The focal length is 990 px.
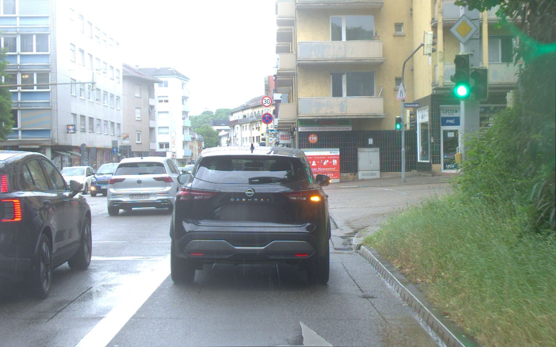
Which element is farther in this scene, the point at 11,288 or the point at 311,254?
the point at 311,254

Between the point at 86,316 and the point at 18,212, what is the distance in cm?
119

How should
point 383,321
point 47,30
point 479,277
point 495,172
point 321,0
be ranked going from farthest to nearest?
point 47,30, point 321,0, point 495,172, point 383,321, point 479,277

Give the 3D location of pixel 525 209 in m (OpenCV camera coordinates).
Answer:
(2.81, 0.44, 11.18)

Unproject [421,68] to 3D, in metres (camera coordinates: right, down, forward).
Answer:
(7.66, -5.30, 52.15)

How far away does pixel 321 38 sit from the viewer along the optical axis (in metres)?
52.1

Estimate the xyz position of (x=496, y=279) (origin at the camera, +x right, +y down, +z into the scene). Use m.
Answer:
(1.80, 0.89, 8.13)

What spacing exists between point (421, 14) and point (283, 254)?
42959 millimetres

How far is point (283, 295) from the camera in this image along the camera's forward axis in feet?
34.7

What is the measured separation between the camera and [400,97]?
52239mm

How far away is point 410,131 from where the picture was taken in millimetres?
43131

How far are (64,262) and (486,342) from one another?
17.3 ft

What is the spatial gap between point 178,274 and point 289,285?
1.19m

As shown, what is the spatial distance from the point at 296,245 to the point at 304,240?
0.10 m

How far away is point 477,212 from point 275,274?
299 centimetres

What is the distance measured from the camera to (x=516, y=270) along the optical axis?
24.9 ft

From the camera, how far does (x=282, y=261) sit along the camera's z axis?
10585mm

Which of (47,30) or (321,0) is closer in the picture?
(321,0)

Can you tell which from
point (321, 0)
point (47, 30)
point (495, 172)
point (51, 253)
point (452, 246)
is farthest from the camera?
point (47, 30)

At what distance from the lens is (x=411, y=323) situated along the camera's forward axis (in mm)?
9093

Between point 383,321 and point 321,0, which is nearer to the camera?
point 383,321

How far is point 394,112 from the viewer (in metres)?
52.1

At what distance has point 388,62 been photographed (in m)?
52.2
